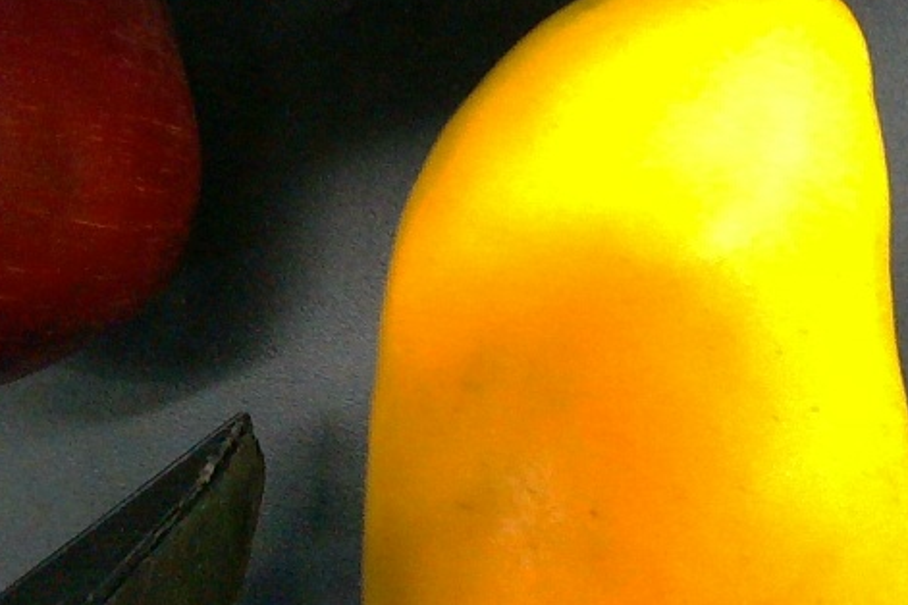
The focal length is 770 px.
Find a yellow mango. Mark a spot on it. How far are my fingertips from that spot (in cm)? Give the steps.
Where the fingertips would meet: at (558, 434), depth ≈ 10.0 cm
Yellow mango: at (652, 368), depth ≈ 7.0 cm
Forward = object depth − fingertip depth = 7.0 − 10.0 = -3.0 cm
Right of the fingertips ≈ 0.6 cm
Down from the fingertips ≈ -1.3 cm
Straight-line distance = √(forward² + right² + down²) = √((-3.0)² + 0.6² + (-1.3)²) = 3.3 cm
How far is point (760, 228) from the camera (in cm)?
7.2
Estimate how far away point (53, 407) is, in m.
0.126
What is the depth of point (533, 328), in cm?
7.2
